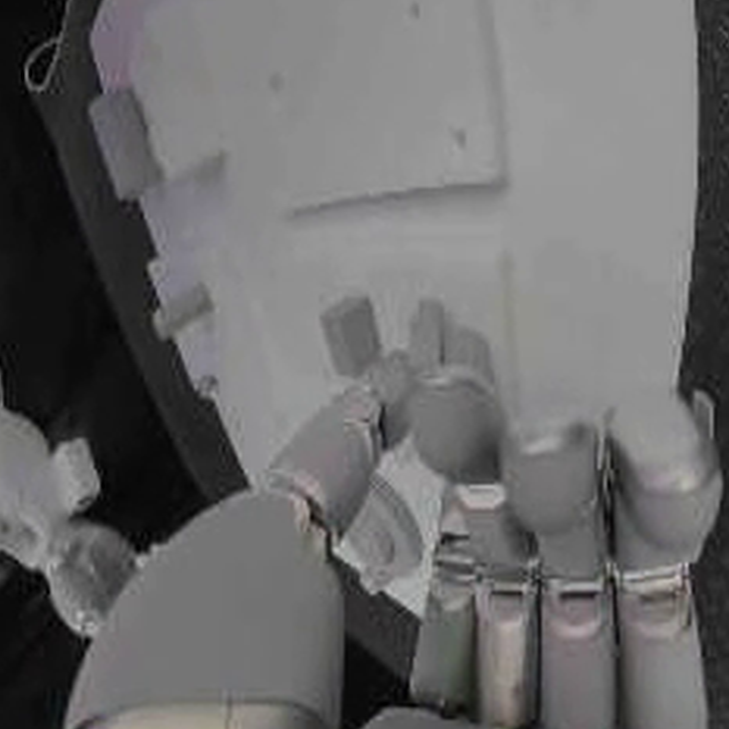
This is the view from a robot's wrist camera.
Distance, point 367,89 to point 377,161, in centimetres? Roughly is fine. -> 2 cm
Say the depth of point 236,142. Report lengths in centimetres. Roughly is fine. -> 20 cm
Determine whether point 98,236 is positioned farther from the camera than point 527,280. -> Yes
